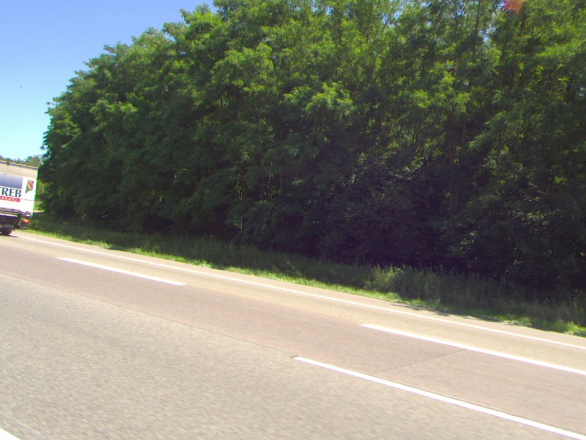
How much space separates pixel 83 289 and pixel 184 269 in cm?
931

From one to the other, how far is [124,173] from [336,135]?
17.1 metres

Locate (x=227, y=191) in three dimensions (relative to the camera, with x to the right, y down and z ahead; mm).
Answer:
(-3972, -1715, 33669)

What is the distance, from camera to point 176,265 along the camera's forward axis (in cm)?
2261

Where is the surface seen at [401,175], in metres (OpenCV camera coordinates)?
(5.33, -2.08, 24.94)

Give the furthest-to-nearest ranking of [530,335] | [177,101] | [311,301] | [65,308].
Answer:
[177,101]
[311,301]
[530,335]
[65,308]

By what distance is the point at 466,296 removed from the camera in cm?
1775

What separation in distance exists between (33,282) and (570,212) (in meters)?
15.9

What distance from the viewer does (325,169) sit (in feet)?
80.3

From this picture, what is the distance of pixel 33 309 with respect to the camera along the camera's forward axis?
857 cm

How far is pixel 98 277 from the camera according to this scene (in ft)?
46.8

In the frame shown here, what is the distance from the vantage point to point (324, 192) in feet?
92.4

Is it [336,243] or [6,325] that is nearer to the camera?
[6,325]

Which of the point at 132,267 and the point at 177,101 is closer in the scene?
the point at 132,267

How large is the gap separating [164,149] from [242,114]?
6.06 metres

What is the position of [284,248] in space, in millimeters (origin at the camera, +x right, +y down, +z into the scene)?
(-435, 1543, 28901)

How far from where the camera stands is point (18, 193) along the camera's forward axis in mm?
26689

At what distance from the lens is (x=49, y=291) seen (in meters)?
10.7

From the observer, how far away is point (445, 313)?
1534cm

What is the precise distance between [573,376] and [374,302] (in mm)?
8875

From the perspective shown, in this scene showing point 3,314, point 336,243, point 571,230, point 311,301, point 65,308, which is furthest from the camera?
point 336,243

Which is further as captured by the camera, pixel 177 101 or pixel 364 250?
pixel 177 101

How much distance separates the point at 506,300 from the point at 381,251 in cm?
957
